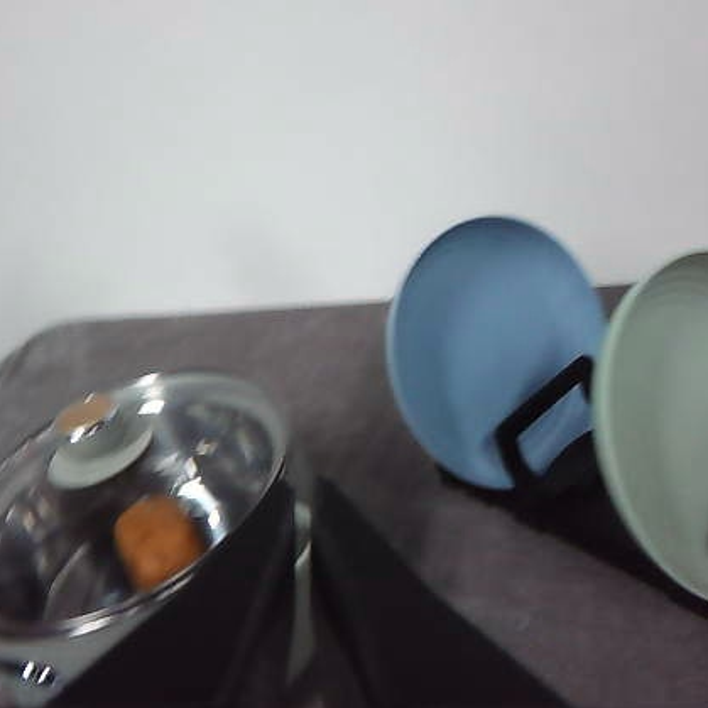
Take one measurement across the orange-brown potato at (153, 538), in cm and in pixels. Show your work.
Physical size ≈ 5.2 cm
Endpoints: (121, 559), (189, 517)
Apparent size = √((189 - 121)² + (559 - 517)²) = 80 px
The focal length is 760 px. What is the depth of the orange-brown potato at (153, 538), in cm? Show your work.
Depth = focal length · physical size / apparent size = 760 · 5.2 / 80 = 49.4 cm
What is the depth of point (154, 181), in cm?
95.5
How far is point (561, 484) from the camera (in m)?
0.54
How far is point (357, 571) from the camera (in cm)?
8.6
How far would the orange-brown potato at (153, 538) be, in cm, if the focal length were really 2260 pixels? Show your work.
Depth = focal length · physical size / apparent size = 2260 · 5.2 / 80 = 146.9 cm
